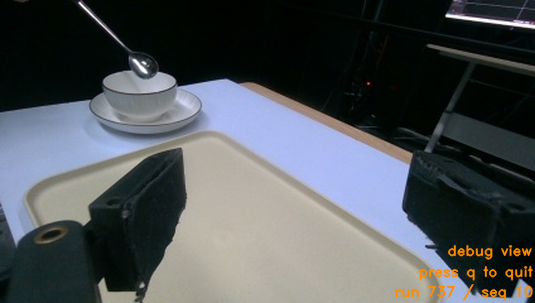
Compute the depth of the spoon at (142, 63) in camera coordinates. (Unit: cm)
About 46.4 cm
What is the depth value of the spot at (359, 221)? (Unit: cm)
About 32.2 cm
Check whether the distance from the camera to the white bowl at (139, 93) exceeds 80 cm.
No
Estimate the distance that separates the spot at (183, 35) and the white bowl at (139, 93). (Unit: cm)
About 48.3 cm
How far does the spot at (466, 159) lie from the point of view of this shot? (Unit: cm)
About 192.0 cm
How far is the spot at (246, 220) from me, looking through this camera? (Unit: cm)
About 31.3 cm
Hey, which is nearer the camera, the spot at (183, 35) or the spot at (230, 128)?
The spot at (230, 128)
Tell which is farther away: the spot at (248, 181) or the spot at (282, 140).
The spot at (282, 140)
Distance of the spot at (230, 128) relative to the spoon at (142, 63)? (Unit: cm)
About 18.4 cm
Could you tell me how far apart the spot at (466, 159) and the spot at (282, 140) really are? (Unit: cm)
About 198.7 cm
